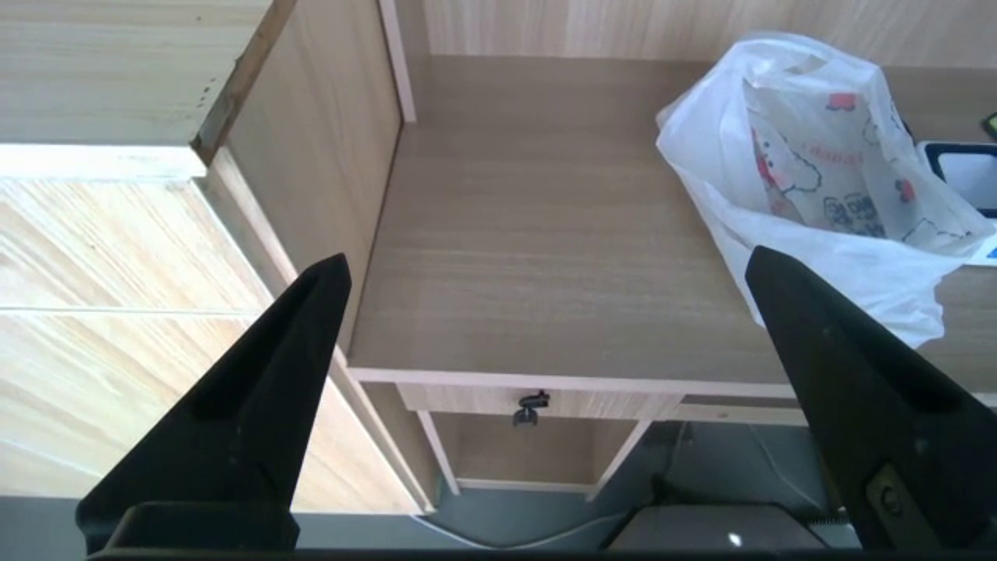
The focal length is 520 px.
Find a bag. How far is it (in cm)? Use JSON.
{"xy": [810, 155], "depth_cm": 57.3}
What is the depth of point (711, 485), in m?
1.042
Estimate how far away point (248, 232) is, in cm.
28.9
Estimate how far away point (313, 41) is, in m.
0.348
